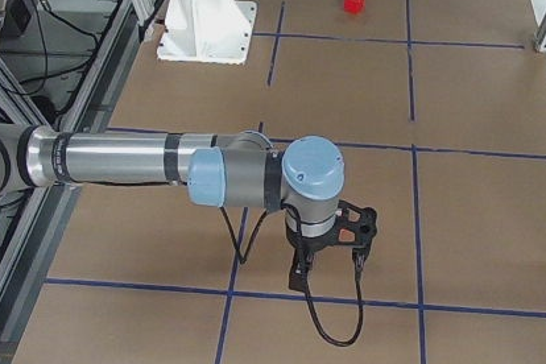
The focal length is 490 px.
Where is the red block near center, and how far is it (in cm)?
(354, 0), 151.8 cm
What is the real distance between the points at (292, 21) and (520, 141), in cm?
76.2
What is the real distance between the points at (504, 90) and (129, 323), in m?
1.102
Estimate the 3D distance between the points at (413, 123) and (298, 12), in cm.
55.5
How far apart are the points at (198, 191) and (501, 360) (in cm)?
70.4
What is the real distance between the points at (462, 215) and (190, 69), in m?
0.849
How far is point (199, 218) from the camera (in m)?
1.121
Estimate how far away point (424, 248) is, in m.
1.083
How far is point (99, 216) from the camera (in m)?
1.125
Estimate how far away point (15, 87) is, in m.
1.800
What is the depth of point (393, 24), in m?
1.513
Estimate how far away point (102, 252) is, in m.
1.080
